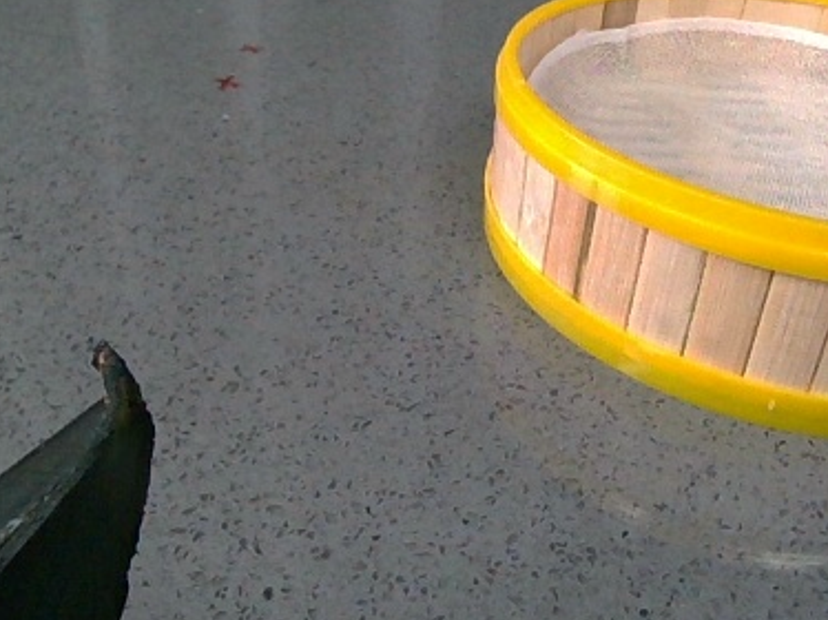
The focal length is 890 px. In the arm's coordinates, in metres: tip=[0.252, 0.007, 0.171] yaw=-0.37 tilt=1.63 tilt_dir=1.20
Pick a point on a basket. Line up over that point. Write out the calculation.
Basket: pixel (775, 315)
Where the gripper would land: below the image
Error right in the image ≈ 0.084 m
Error up in the image ≈ 0.116 m
Image right, in the arm's axes = (cos(yaw), sin(yaw)) = (cos(-0.37), sin(-0.37)) = (0.932, -0.362)
Image up, in the arm's axes = (-sin(yaw), cos(yaw)) = (0.362, 0.932)
Move = error right · image right + error up · image up = 0.084 · (0.932, -0.362) + 0.116 · (0.362, 0.932) = (0.120, 0.078) m
New position = tip + move = (0.252, 0.007) + (0.120, 0.078) = (0.372, 0.085) m
Length of the move = √(0.120² + 0.078²) = 0.143 m
Lined up already (within 0.02 m)? 0.143 ≥ 0.02, so no
